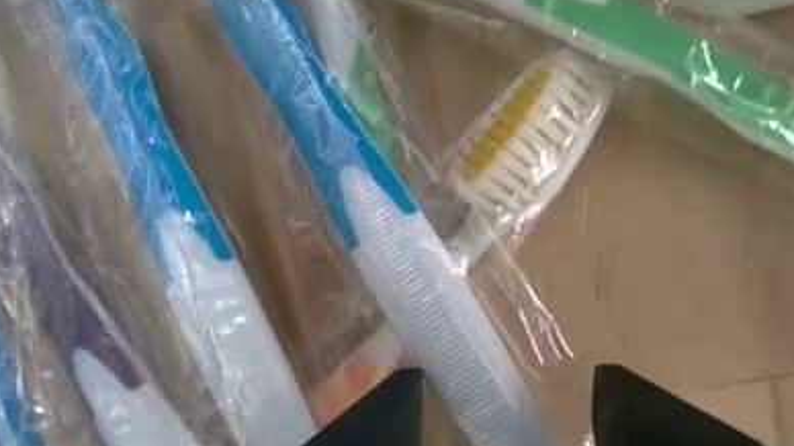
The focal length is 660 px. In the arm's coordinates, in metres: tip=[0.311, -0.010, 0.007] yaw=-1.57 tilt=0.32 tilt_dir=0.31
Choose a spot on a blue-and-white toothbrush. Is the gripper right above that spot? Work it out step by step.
Blue-and-white toothbrush: pixel (400, 277)
Where the gripper would land: (519, 382)
Gap right in the picture ≈ -0.020 m
Gap up in the picture ≈ 0.018 m
Picture right, in the arm's axes = (cos(yaw), sin(yaw)) = (cos(-1.57), sin(-1.57)) = (0.001, -1.000)
Picture up, in the arm's axes = (-sin(yaw), cos(yaw)) = (1.000, 0.001)
Move = gap right × picture right + gap up × picture up = -0.020 × (0.001, -1.000) + 0.018 × (1.000, 0.001) = (0.018, 0.020) m
Target = tip + move = (0.311, -0.010) + (0.018, 0.020) = (0.329, 0.010) m
Distance to move = √(0.018² + 0.020²) = 0.027 m
Lined up (within 0.02 m)? 0.027 ≥ 0.02, so no
